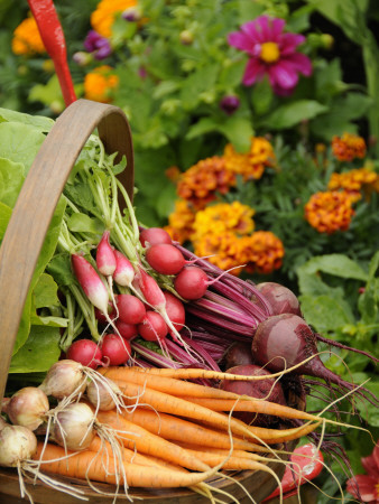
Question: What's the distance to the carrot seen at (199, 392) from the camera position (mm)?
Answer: 722 millimetres

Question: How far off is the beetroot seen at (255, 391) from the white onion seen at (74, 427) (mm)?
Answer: 148 millimetres

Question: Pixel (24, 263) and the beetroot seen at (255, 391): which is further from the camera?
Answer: the beetroot seen at (255, 391)

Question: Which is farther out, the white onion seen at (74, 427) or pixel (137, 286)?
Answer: pixel (137, 286)

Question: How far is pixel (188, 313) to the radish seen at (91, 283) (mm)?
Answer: 118 millimetres

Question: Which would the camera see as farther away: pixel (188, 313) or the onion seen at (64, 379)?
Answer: pixel (188, 313)

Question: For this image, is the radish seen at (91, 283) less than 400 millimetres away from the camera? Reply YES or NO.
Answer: NO

